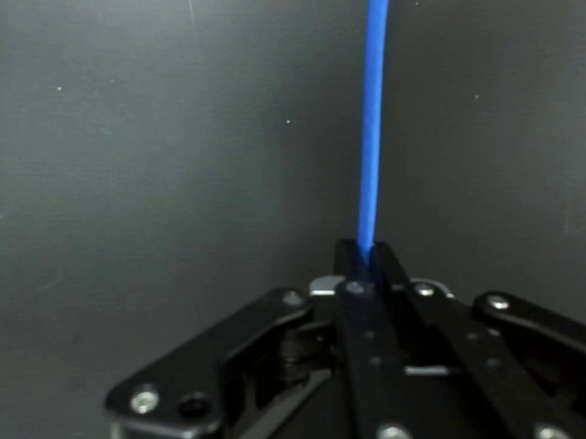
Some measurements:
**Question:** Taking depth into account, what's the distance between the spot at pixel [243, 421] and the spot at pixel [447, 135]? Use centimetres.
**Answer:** Around 15.6 cm.

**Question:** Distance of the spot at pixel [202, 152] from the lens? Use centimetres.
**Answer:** Around 20.0 cm.

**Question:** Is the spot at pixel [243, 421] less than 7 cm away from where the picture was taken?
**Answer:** Nope.

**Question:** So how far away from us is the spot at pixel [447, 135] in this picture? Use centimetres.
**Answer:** Around 20.5 cm.

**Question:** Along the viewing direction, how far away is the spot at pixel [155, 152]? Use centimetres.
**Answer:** Around 19.9 cm.

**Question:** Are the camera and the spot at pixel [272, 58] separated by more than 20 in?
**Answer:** Nope.

